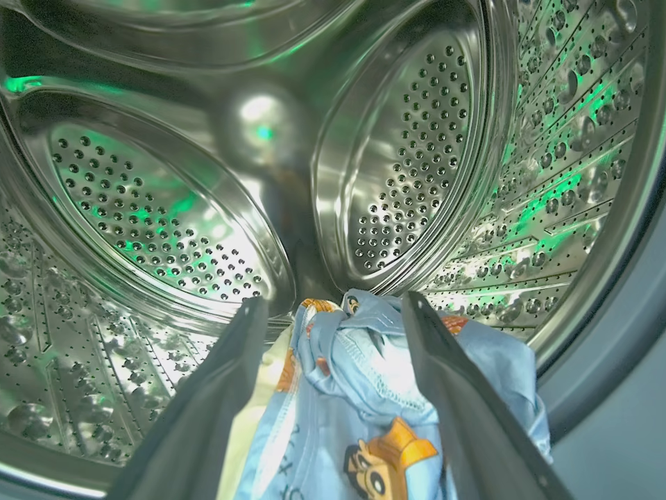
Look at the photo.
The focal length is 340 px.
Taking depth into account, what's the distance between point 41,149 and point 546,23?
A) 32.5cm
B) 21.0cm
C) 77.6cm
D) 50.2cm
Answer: D
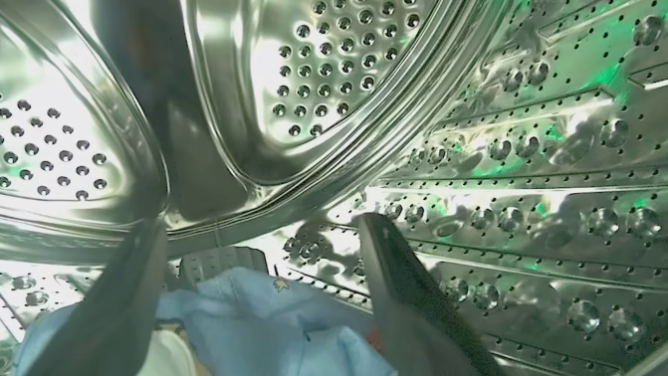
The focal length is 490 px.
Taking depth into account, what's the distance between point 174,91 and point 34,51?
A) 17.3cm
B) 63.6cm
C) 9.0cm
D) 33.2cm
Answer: C
